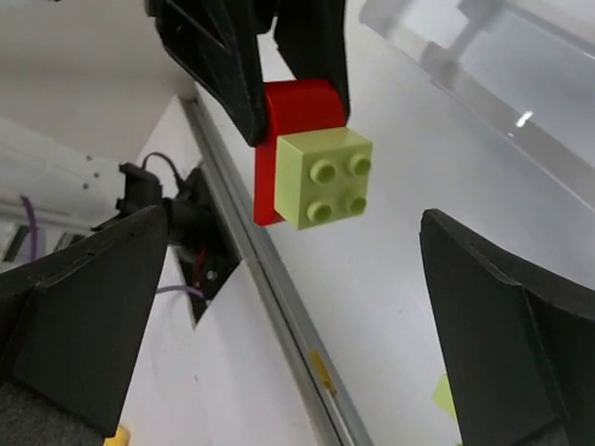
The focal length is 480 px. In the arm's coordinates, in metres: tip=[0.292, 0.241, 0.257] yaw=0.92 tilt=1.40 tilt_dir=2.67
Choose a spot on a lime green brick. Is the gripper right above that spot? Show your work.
Lime green brick: at (322, 166)
Going straight down, the gripper lands at: (571, 301)
Offset right in the image ≈ 0.000 m
Offset up in the image ≈ 0.021 m
Image right, in the arm's axes = (cos(yaw), sin(yaw)) = (cos(0.92), sin(0.92)) = (0.606, 0.796)
Image up, in the arm's axes = (-sin(yaw), cos(yaw)) = (-0.796, 0.606)
Move = offset right * image right + offset up * image up = 0.000 * (0.606, 0.796) + 0.021 * (-0.796, 0.606) = (-0.017, 0.013) m
New position = tip + move = (0.292, 0.241) + (-0.017, 0.013) = (0.275, 0.254) m
Length of the move = sqrt((-0.017)^2 + 0.013^2) = 0.021 m
Lined up (within 0.02 m)? 0.021 >= 0.02, so no
